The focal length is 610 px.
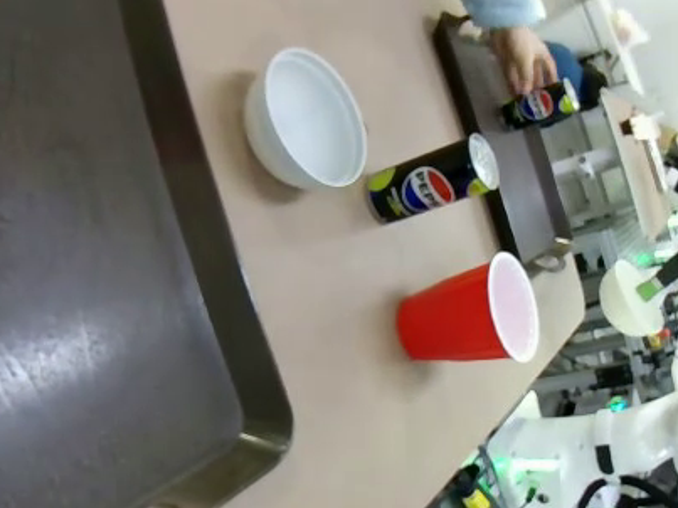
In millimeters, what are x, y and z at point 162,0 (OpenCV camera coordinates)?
(-122, -173, 381)

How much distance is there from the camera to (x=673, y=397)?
0.843m

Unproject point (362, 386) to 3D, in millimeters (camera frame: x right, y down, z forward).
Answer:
(19, 108, 492)

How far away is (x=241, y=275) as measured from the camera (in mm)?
379

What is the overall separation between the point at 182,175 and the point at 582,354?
2.706 m

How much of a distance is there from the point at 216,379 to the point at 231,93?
218 mm

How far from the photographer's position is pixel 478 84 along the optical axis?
88.4cm

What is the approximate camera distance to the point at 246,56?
482mm

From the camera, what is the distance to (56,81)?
0.330 m

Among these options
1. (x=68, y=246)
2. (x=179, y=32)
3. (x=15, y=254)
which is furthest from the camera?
(x=179, y=32)

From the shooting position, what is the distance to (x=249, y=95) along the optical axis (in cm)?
42.8

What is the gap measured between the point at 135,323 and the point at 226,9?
279 millimetres

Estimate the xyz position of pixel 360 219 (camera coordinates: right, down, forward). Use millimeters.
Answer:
(19, -31, 553)

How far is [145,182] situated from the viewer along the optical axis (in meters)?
0.368

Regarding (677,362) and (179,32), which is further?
(677,362)

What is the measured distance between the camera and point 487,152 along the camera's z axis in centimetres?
53.2

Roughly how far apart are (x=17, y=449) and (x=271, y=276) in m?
0.225

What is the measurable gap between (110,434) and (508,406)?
0.527 meters

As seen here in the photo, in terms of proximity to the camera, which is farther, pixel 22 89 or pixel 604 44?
pixel 604 44

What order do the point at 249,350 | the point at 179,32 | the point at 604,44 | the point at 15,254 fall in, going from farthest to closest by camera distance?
the point at 604,44, the point at 179,32, the point at 249,350, the point at 15,254

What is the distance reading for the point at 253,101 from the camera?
421 millimetres

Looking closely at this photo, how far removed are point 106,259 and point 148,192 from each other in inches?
2.20

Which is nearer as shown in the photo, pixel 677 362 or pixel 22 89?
pixel 22 89
